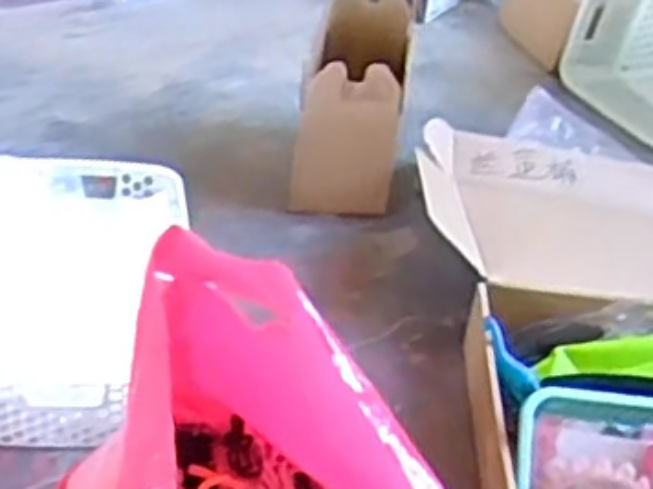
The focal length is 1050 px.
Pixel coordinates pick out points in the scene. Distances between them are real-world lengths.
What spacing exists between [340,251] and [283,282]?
0.618 m

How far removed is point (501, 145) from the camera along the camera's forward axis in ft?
4.218

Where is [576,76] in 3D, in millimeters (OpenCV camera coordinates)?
(365, -246, 1527)

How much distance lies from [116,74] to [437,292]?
48.5 centimetres

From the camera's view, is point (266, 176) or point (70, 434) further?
point (266, 176)

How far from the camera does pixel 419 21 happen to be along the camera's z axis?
5.233 ft

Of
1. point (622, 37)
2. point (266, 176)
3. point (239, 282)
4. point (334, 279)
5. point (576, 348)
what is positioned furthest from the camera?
point (622, 37)

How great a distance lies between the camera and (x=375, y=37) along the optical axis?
3.967ft

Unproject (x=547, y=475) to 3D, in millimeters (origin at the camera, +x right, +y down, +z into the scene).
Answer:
(168, 176, 799)

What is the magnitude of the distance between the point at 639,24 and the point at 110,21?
2.522 ft

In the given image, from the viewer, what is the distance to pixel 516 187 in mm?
1235

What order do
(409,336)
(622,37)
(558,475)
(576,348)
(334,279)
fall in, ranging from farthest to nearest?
(622,37), (334,279), (409,336), (576,348), (558,475)

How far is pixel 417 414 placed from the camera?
98.3cm

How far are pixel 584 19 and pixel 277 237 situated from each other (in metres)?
0.636

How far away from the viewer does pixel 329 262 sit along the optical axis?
115.2cm

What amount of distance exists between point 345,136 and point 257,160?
0.693 feet

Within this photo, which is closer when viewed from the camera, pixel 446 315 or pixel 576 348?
pixel 576 348

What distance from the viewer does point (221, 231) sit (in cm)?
114.9

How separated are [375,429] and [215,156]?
31.50 inches

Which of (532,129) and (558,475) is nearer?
(558,475)

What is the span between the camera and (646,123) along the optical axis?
1.519m

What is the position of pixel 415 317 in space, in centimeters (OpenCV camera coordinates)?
(9.1, 7.5, 106.8)

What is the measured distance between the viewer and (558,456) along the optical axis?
31.96 inches
